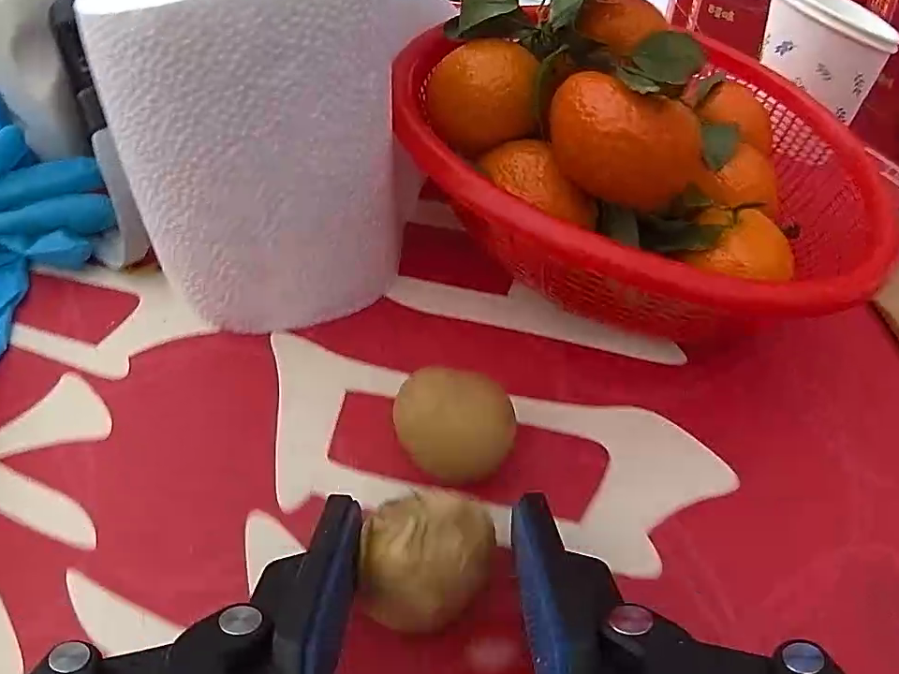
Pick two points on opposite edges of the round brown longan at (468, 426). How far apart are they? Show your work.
Physical size: about 2.8 cm
Opposite edges: (393, 426), (517, 426)
Apparent size = 517 - 393 = 124 px
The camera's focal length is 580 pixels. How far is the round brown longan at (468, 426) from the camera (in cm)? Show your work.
Distance = focal length * physical size / apparent size = 580 * 2.8 / 124 = 13.1 cm
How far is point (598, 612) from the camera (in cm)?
8.2
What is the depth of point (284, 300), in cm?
15.5
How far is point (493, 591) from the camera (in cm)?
12.2
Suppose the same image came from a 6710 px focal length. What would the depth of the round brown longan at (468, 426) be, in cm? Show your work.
Distance = focal length * physical size / apparent size = 6710 * 2.8 / 124 = 151.5 cm
